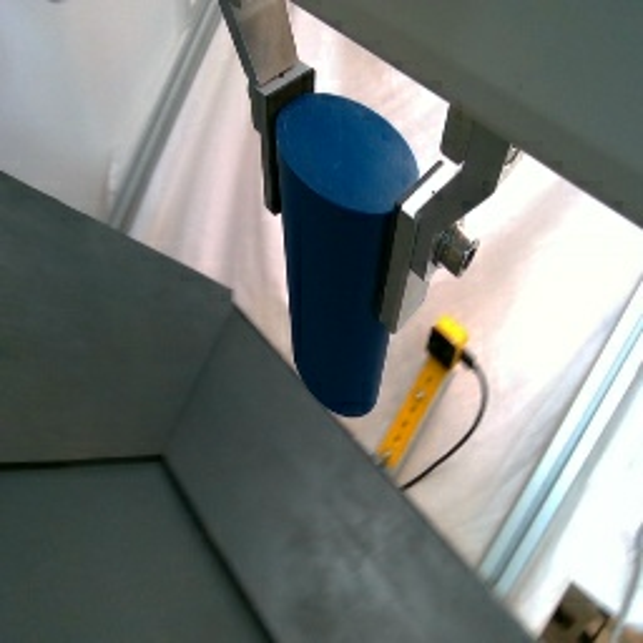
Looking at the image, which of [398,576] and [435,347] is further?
[435,347]

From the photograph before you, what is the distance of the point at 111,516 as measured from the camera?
1.299 feet

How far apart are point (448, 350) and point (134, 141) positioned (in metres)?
0.823

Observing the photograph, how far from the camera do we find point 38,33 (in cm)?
75.1

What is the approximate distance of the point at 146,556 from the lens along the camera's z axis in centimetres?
38.8

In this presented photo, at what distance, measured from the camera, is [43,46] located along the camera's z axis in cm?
76.2

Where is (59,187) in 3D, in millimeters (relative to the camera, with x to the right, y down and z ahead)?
(-569, -230, 870)

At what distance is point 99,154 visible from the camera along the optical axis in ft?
2.987

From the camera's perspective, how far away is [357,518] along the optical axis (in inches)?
18.79

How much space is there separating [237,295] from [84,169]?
1.509ft

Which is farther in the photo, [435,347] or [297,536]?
[435,347]

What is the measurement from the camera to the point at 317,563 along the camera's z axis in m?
0.444

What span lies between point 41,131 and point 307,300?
3.035 ft

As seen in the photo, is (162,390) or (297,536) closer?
(297,536)

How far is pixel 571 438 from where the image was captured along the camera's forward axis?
48.4 cm

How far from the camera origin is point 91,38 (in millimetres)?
818

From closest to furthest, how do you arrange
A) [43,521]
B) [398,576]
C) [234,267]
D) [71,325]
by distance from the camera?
[43,521]
[71,325]
[398,576]
[234,267]

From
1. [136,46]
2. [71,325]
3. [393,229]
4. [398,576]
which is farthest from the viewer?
[136,46]

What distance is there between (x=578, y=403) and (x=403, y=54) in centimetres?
53.5

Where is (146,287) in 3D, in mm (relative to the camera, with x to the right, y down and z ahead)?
(-217, -36, 510)

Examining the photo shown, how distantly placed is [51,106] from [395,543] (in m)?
0.900

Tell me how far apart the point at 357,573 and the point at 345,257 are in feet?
1.302

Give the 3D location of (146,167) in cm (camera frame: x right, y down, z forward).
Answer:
(-39.5, -28.0, 92.6)
